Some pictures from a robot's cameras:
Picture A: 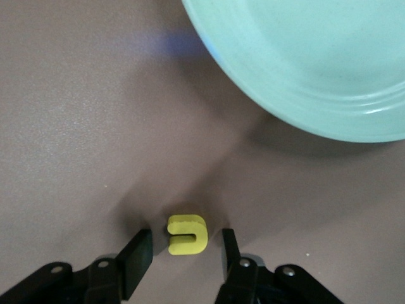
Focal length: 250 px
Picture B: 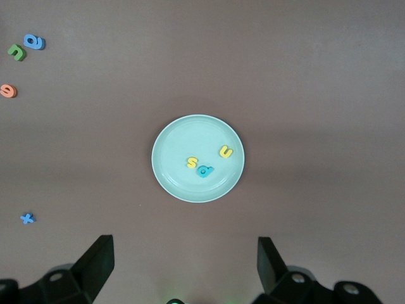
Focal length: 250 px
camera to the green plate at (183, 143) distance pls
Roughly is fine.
53 centimetres

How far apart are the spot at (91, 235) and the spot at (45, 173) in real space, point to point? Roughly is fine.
18 centimetres

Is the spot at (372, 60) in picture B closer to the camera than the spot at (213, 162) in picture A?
no

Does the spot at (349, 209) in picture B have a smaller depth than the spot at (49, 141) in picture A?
no

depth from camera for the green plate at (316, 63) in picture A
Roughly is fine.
13 centimetres

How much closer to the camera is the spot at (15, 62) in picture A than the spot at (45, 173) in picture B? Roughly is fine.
43 centimetres

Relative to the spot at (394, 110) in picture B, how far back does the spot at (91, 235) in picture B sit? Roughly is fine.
8 centimetres

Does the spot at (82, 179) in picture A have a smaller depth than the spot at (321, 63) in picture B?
yes

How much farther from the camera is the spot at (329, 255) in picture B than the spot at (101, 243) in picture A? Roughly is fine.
48 centimetres

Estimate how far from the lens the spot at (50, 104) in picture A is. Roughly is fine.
13 centimetres

